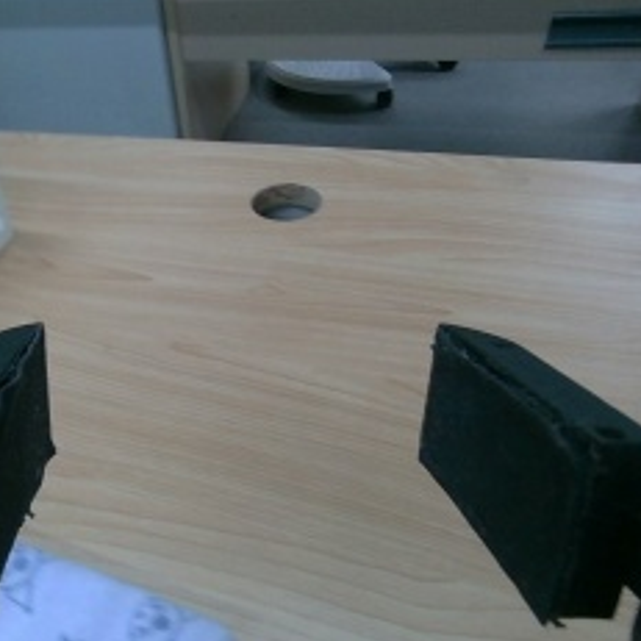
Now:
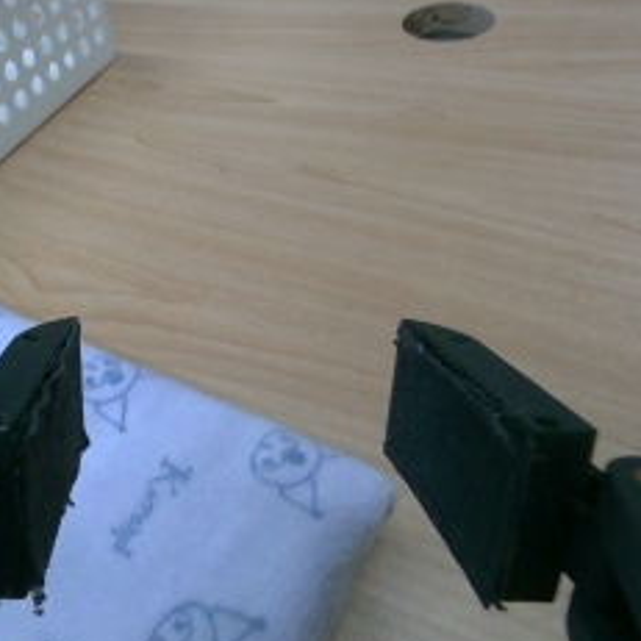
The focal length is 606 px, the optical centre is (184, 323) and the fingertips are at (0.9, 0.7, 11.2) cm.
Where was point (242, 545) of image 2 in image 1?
out of view
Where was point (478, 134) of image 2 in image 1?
[309, 308]
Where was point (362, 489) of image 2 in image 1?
out of view
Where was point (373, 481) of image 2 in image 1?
[219, 639]
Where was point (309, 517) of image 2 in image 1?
out of view
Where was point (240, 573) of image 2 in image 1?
out of view
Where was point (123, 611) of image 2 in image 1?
out of view
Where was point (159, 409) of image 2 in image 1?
[58, 589]
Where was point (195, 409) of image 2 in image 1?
[86, 586]
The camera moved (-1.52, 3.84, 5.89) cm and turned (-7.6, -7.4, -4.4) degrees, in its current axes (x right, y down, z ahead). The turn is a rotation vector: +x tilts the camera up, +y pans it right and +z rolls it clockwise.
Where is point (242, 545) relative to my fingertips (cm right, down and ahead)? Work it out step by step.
In image 1: out of view, so can't triangulate
Depth ≈ 13.7 cm
Right of the camera = (x − centre x) × depth / focal length = (242 − 184) × 13.7 / 606 = 1.3 cm
Down from the camera = (y − centre y) × depth / focal length = (545 − 323) × 13.7 / 606 = 5.0 cm
Offset = (right, down, depth) − fingertips = (1.3, 5.0, 13.7) − (0.9, 0.7, 11.2) = (0.4, 4.3, 2.5) cm
Would closing now pinch that exact spot? no
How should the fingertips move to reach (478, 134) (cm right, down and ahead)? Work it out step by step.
In image 1: (309, 308)
Lens distortion: small
Without the rotation = (309, 308) rotated by (7.6, 7.4, 4.4) degrees = (399, 238)
Shift in y = 238 − 134 = 104 px
Pixels from centre = 238 − 323 = -85 px
Depth = (focal length × move down − pixels from centre × move ahead) / shift = (606 × 3.84 − (-85) × 5.89) / 104 = (2327.04 − (-500.65)) / 104 = 2827.69 / 104 = 27.2 cm
Right of the camera ≈ 13.3 cm
Down from the camera ≈ -8.6 cm
Offset = (right, down, depth) − fingertips = (13.3, -8.6, 27.2) − (0.9, 0.7, 11.2) = (12.4, -9.3, 16.0) cm
Would closing now pinch that exact spot? no
